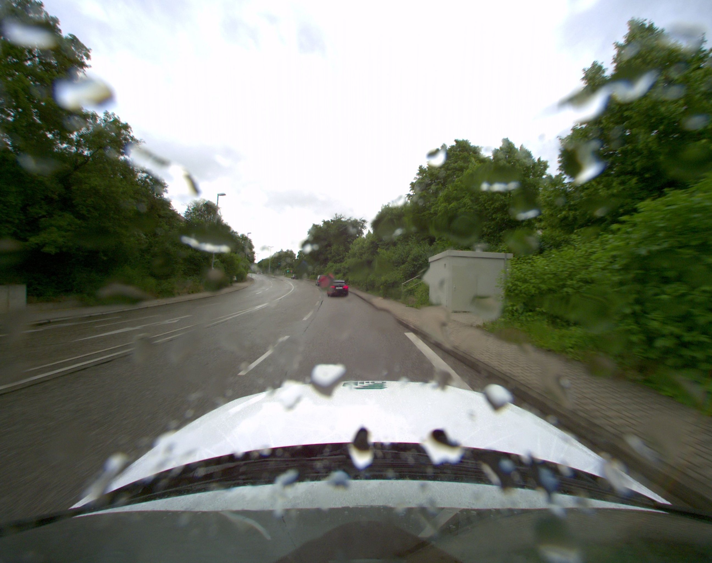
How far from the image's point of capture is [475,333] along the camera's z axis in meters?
6.91

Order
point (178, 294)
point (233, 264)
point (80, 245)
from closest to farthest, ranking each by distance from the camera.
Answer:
point (80, 245) < point (178, 294) < point (233, 264)

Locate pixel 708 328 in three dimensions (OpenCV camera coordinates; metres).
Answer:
(4.05, 0.56, 3.11)

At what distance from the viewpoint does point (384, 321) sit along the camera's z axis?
9869 millimetres

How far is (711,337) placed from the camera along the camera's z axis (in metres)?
3.22

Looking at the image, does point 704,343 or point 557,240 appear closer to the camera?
point 704,343

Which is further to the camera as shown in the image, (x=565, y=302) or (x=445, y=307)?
(x=445, y=307)

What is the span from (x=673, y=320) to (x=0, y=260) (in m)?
21.1

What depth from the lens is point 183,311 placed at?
550 inches

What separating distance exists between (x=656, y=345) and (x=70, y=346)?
1161 centimetres

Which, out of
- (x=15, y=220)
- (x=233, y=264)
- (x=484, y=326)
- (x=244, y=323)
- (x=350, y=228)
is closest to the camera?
(x=484, y=326)

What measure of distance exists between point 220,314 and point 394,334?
29.7 feet

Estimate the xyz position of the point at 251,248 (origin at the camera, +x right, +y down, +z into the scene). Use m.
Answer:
(-25.15, -7.13, 61.36)

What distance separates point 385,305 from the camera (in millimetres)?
15025

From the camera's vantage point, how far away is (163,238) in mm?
19942

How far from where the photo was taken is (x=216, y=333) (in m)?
7.94

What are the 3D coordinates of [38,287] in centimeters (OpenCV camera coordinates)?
(-1515, 34, 1252)

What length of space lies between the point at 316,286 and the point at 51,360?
37418 mm

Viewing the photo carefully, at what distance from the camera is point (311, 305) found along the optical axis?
16124 millimetres

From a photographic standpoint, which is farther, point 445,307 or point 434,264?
point 434,264

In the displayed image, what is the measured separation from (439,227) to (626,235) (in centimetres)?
1879

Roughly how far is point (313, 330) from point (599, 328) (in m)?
6.65

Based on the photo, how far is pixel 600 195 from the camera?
789cm
